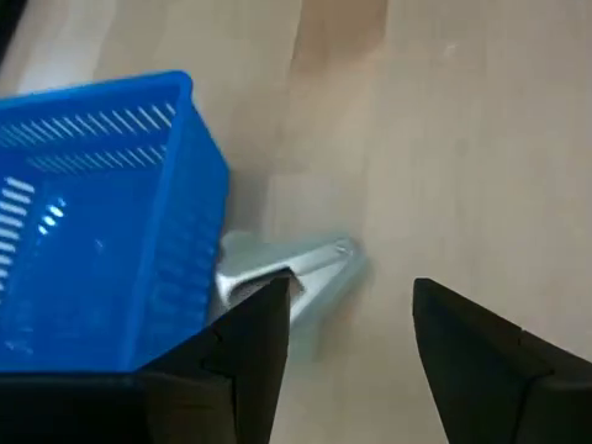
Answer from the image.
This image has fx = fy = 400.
the silver stapler at column 286, row 268 side-to-side offset from the gripper axis	left 2.0 centimeters
forward TCP travel left to the silver stapler at column 286, row 268	4.3 centimeters
